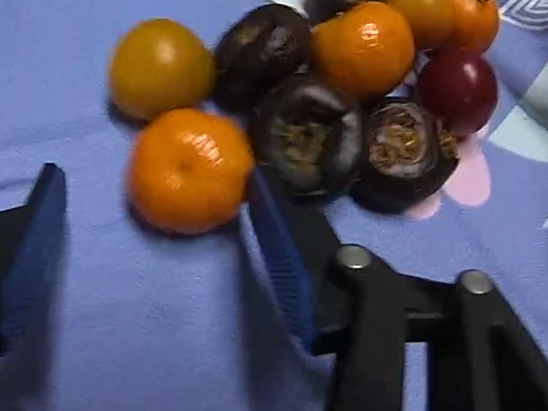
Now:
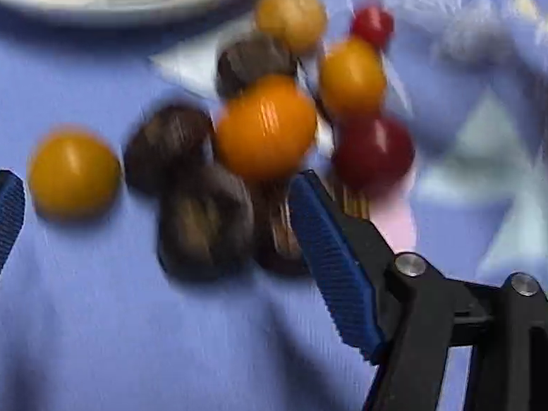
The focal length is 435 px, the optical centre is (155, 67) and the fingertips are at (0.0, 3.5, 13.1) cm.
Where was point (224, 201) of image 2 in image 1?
[330, 112]
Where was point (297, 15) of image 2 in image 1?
out of view
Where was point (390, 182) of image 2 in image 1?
[479, 120]
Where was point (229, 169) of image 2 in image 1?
[332, 82]
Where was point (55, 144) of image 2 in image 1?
[145, 34]
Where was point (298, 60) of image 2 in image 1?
out of view
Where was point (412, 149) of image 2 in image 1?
[497, 95]
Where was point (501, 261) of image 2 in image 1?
out of view
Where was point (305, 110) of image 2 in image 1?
[405, 36]
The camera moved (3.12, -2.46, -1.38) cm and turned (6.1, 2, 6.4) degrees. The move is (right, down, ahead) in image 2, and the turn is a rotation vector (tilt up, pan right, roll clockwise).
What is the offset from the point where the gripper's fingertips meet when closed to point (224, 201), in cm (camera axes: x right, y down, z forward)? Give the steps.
Same point in image 1: (330, 112)
Lens distortion: too large to triangulate
Estimated depth ≈ 14.4 cm
Right of the camera ≈ 2.4 cm
Down from the camera ≈ 4.6 cm
From the fingertips = (right, down, depth) − fingertips = (2.4, 4.6, 14.4) − (0.0, 3.5, 13.1) = (2.4, 1.1, 1.3) cm
Between the fingers? maybe
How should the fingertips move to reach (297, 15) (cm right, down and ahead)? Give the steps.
Same point in image 1: out of view, so can't triangulate
Estimated depth ≈ 21.8 cm
Right of the camera ≈ 7.4 cm
Down from the camera ≈ -2.7 cm
From the fingertips = (right, down, depth) − fingertips = (7.4, -2.7, 21.8) − (0.0, 3.5, 13.1) = (7.4, -6.2, 8.7) cm
Between the fingers? no
